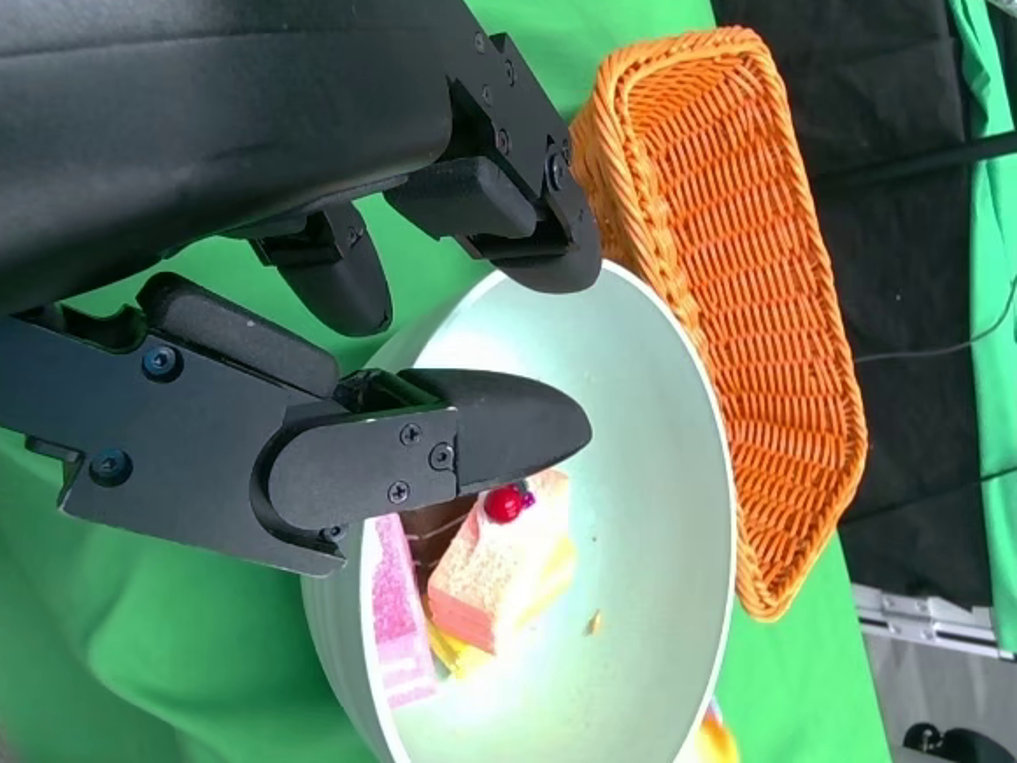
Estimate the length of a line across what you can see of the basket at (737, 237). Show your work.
Actual size ~ 30.1 cm
Edge pixels: (657, 40), (799, 587)
Apparent size = sqrt((799 - 657)**2 + (587 - 40)**2) = 565 px
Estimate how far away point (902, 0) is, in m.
0.774
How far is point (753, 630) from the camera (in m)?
0.500
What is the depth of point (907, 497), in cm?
98.8
